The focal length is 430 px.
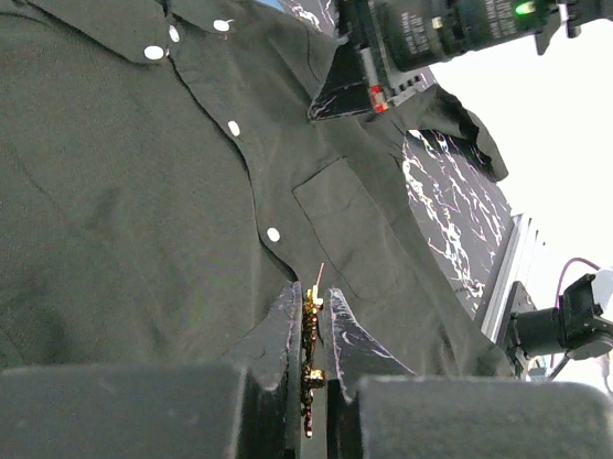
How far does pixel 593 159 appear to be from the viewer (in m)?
0.720

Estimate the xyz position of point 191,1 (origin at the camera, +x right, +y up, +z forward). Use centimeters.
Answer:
(-8.6, 17.0, 32.8)

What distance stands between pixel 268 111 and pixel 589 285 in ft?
1.441

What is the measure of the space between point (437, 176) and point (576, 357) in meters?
0.299

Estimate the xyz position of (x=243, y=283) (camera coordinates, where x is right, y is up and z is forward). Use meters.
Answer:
(-0.044, -0.038, 0.300)

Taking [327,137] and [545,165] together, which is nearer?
[327,137]

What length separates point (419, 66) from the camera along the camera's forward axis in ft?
1.116

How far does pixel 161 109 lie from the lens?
302 millimetres

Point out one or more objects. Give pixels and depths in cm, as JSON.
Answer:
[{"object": "brooch", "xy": [309, 330], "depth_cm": 12.5}]

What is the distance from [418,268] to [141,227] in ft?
1.054

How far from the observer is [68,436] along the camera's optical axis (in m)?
0.032

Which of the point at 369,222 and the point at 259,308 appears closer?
the point at 259,308

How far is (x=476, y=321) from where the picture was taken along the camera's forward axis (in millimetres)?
553

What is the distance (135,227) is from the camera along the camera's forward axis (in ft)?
0.866

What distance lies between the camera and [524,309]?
2.090 feet

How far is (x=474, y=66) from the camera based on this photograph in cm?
73.7

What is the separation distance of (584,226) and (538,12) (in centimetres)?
64.1

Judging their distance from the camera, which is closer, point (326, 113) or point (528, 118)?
point (326, 113)
